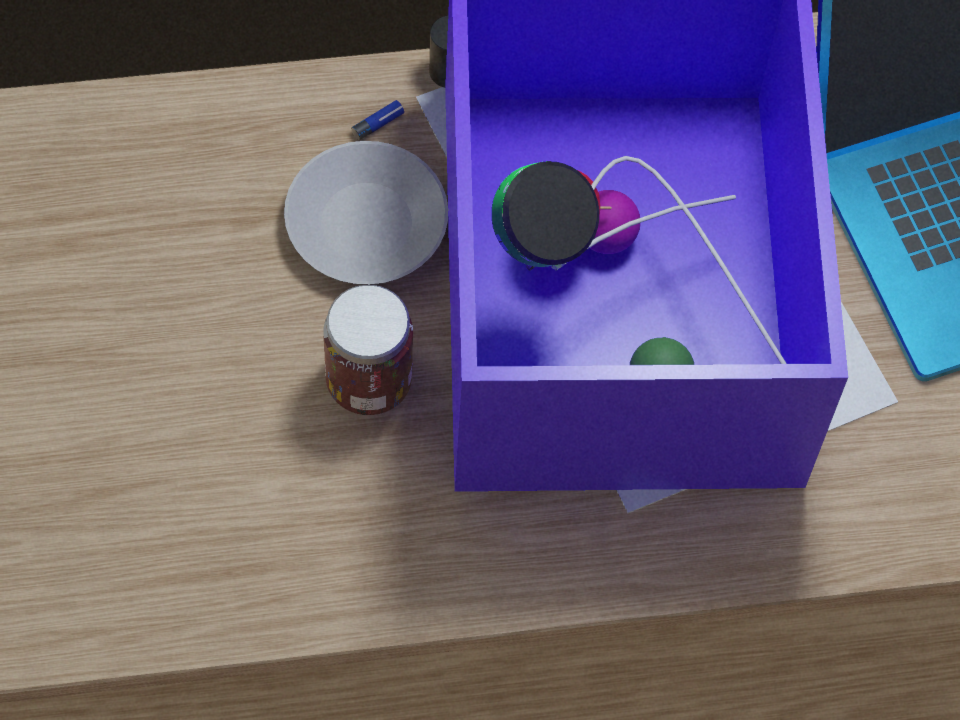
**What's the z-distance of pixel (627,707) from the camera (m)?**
approx. 3.00 meters

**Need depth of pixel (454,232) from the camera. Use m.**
approx. 2.07 meters

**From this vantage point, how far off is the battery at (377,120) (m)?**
approx. 2.27 meters

